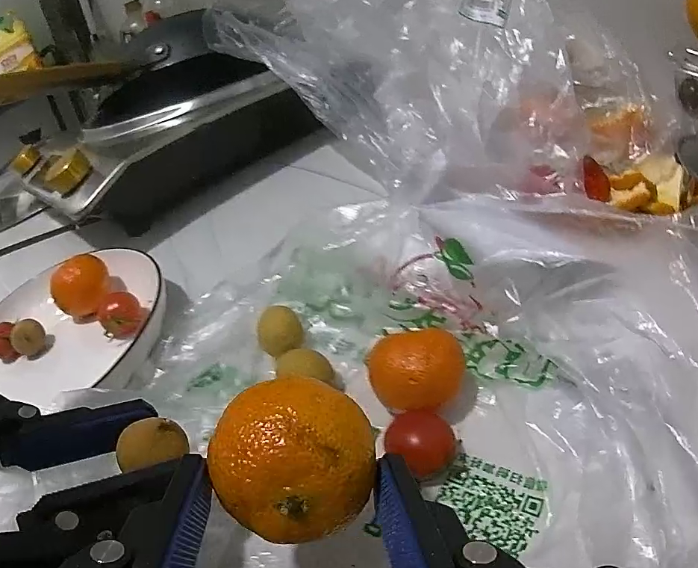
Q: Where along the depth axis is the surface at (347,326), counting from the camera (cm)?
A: 24.1 cm
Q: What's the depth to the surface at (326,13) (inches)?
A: 11.4 in
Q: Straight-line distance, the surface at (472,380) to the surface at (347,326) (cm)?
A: 7.2 cm
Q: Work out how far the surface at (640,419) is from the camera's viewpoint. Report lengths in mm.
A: 149 mm
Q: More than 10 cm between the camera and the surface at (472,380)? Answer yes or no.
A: Yes
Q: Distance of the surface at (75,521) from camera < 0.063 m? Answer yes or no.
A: No
